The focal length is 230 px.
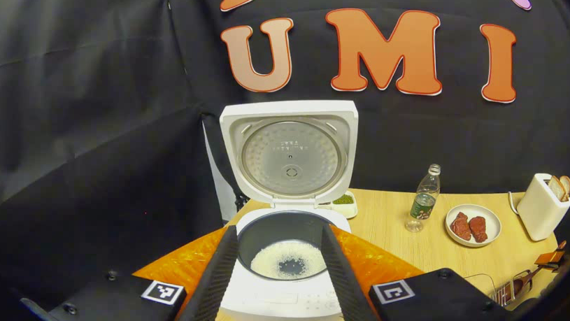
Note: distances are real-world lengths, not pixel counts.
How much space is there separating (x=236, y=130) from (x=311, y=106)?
14.2 centimetres

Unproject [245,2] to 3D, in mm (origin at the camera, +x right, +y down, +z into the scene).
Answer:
(-147, -672, 634)

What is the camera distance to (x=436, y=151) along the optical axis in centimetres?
60.8

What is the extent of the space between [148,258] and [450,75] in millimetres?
1336

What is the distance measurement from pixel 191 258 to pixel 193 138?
98.6 centimetres

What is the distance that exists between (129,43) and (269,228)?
873mm

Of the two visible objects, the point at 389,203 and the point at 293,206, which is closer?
the point at 293,206

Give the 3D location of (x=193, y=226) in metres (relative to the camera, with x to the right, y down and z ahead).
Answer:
(-0.477, 0.410, 1.070)

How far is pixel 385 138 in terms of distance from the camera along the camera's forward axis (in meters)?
0.673

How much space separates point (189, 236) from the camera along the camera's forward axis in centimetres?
104.0

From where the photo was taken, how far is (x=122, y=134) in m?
0.619

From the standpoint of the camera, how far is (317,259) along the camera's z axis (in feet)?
1.482

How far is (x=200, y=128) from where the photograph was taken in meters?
1.041

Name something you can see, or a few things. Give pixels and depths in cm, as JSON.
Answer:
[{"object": "white rice cooker", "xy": [282, 305], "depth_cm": 26.0}, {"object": "little rice", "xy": [288, 259], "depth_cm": 46.3}]

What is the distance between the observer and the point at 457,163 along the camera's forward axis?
591 mm

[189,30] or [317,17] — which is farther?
[189,30]

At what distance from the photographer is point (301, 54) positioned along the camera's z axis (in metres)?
0.664

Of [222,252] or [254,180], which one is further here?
[254,180]
